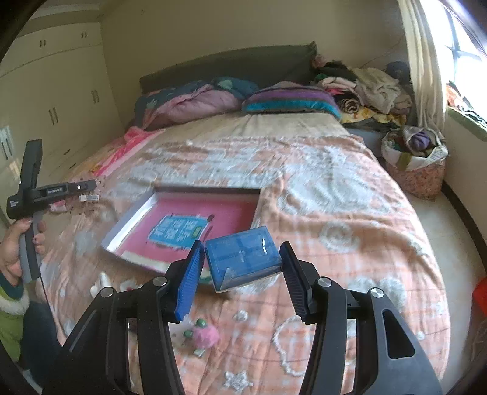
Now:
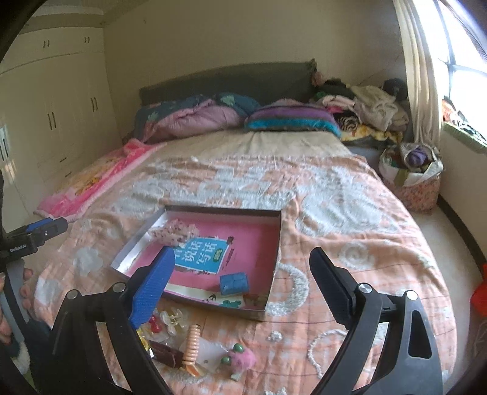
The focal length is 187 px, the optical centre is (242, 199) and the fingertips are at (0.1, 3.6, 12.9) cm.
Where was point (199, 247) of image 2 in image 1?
[181, 225]
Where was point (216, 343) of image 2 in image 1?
[185, 318]
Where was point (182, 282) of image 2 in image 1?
[161, 258]
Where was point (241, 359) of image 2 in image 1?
[201, 334]
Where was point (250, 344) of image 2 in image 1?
[216, 321]
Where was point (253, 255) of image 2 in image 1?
[230, 232]
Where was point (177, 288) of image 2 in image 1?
[156, 264]
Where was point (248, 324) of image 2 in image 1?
[215, 301]
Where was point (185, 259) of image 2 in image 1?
[167, 237]
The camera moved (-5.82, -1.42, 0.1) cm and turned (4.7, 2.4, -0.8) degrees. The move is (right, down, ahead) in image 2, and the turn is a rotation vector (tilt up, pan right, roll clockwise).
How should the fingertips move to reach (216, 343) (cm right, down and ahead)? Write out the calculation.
In image 1: (185, 318)
Lens distortion: too large to triangulate
Estimated depth ≈ 20.5 cm
Right of the camera ≈ -3.6 cm
Down from the camera ≈ 20.6 cm
From the fingertips = (right, down, depth) - fingertips = (-3.6, 20.6, 20.5) - (0.1, 3.6, 12.9) = (-3.7, 17.0, 7.6) cm
Between the fingers? no
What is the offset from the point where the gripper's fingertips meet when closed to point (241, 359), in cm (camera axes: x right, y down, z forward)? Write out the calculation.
In image 1: (201, 334)
Lens distortion: too large to triangulate
Estimated depth ≈ 16.4 cm
Right of the camera ≈ -0.1 cm
Down from the camera ≈ 19.4 cm
From the fingertips = (right, down, depth) - fingertips = (-0.1, 19.4, 16.4) - (0.1, 3.6, 12.9) = (-0.2, 15.8, 3.5) cm
Between the fingers? no
